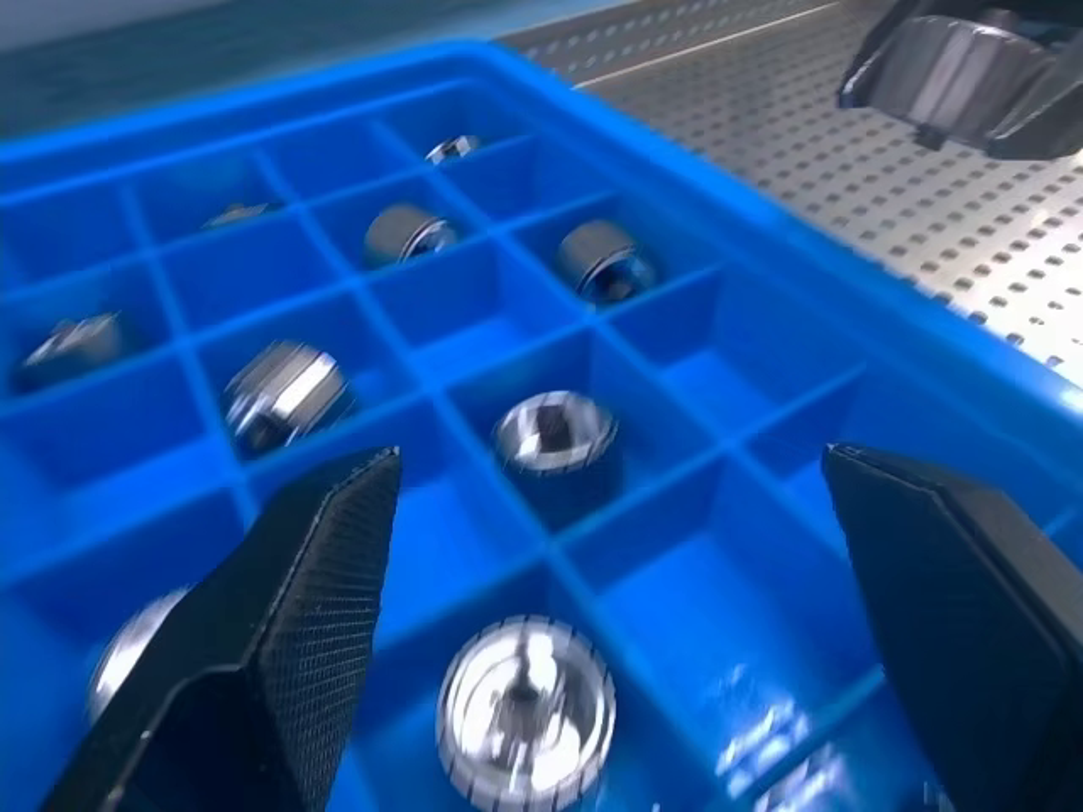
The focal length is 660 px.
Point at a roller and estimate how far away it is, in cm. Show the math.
Position in the image: (523, 709)
Opposite edges: (437, 713), (616, 713)
Size in pixels = 616 - 437 = 179 px
True size ≈ 3.5 cm
Depth = focal length * true size / size in pixels = 660 * 3.5 / 179 = 12.9 cm
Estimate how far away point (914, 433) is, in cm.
16.8
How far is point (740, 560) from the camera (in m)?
0.17
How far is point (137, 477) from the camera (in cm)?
19.6
